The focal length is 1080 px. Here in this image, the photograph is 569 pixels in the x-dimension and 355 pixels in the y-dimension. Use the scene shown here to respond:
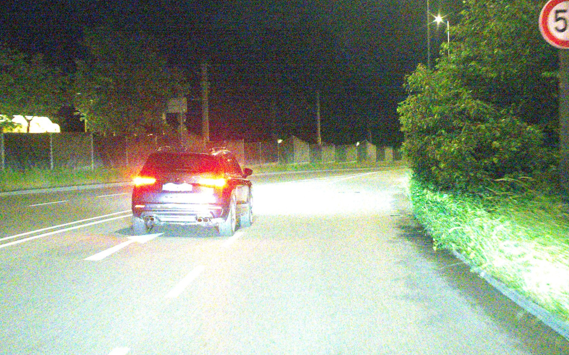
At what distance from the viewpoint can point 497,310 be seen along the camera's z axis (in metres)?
10.8

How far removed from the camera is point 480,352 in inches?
336

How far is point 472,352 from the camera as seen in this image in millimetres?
8473

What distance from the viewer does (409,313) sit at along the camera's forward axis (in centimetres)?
1058

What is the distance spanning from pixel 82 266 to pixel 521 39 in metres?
7.59

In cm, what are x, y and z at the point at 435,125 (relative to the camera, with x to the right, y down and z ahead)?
(250, -85, 1789)

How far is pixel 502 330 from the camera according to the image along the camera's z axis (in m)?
9.59

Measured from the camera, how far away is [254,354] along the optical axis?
26.9ft

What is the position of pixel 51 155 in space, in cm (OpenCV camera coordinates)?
(-941, -87, 4354)

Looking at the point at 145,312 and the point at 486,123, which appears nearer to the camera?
the point at 145,312

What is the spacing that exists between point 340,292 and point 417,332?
2711mm

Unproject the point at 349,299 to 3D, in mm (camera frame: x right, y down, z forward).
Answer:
(700, 1296, 11558)

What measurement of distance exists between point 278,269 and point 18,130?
1246 inches

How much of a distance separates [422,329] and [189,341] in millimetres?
2181

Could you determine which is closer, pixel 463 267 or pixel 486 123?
pixel 463 267

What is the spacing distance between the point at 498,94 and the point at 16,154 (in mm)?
25490

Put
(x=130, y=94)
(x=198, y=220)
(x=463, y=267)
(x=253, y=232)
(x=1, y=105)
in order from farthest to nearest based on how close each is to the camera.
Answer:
1. (x=130, y=94)
2. (x=1, y=105)
3. (x=253, y=232)
4. (x=198, y=220)
5. (x=463, y=267)

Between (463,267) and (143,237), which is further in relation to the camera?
(143,237)

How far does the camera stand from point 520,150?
49.8 feet

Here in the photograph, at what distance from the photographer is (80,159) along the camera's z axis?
151 feet

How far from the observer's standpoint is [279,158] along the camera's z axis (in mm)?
77215

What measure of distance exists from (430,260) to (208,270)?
140 inches

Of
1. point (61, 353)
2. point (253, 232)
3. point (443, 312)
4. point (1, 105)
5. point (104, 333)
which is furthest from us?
point (1, 105)
